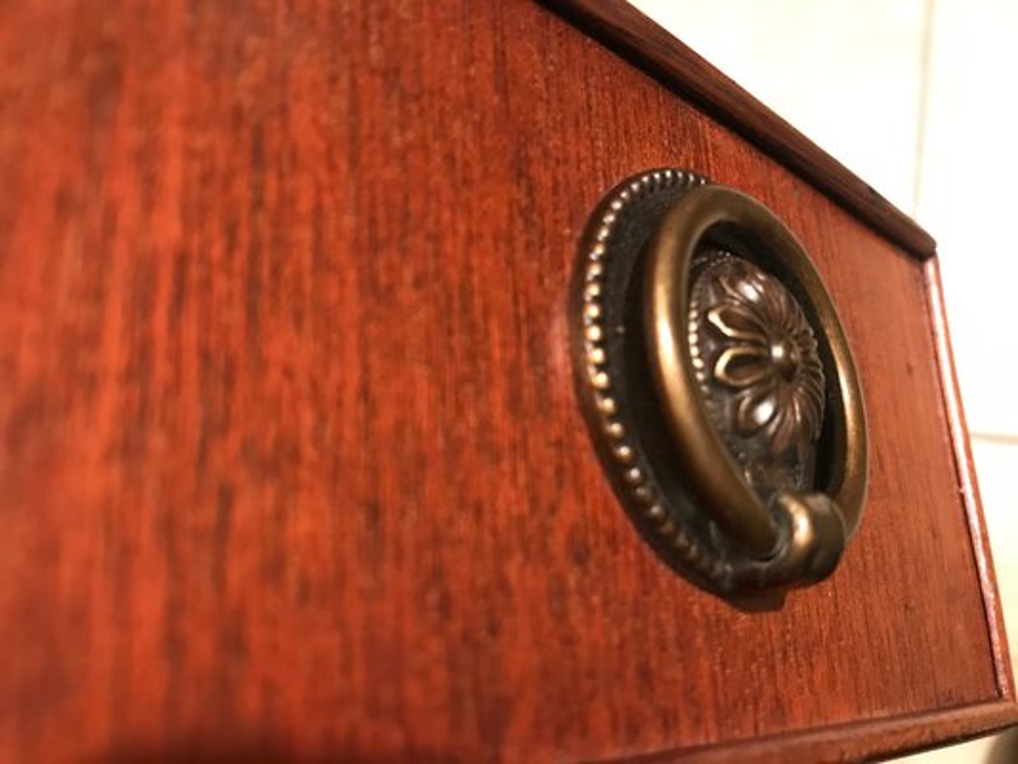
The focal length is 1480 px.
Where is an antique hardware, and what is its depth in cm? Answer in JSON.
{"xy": [719, 384], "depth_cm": 17.1}
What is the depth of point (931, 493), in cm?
22.4
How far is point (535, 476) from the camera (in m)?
0.16
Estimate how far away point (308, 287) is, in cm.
14.6
